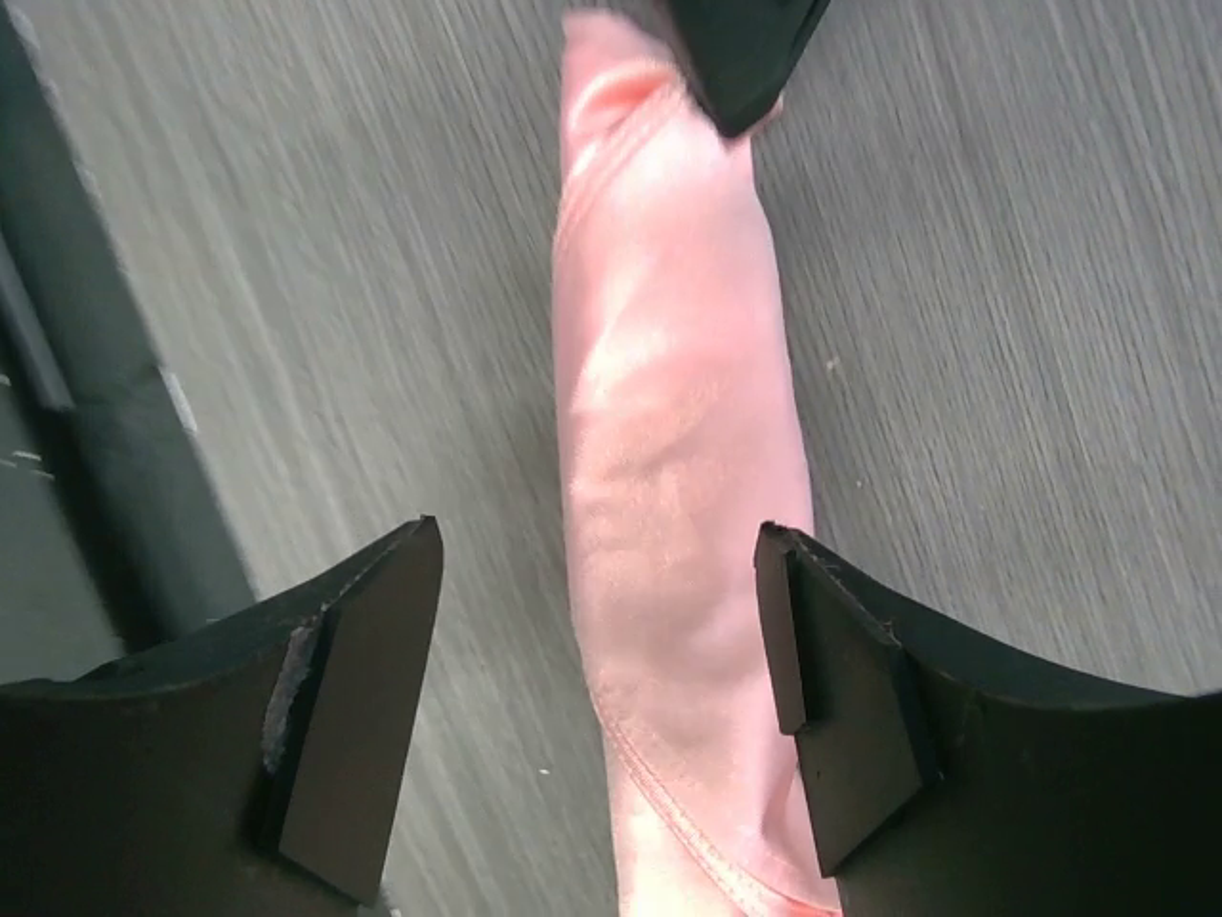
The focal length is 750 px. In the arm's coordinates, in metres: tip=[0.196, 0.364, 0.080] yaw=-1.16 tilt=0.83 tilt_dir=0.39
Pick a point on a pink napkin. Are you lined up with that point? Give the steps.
Pink napkin: pixel (680, 438)
Spot straight below the gripper: (599, 525)
Error right in the image ≈ 0.020 m
Error up in the image ≈ 0.021 m
Image right, in the arm's axes = (cos(yaw), sin(yaw)) = (cos(-1.16), sin(-1.16)) = (0.399, -0.917)
Image up, in the arm's axes = (-sin(yaw), cos(yaw)) = (0.917, 0.399)
Move = error right × image right + error up × image up = 0.020 × (0.399, -0.917) + 0.021 × (0.917, 0.399) = (0.027, -0.010) m
Target = tip + move = (0.196, 0.364) + (0.027, -0.010) = (0.223, 0.354) m
Length of the move = √(0.027² + (-0.010)²) = 0.029 m
Lined up (within 0.02 m)? 0.029 ≥ 0.02, so no
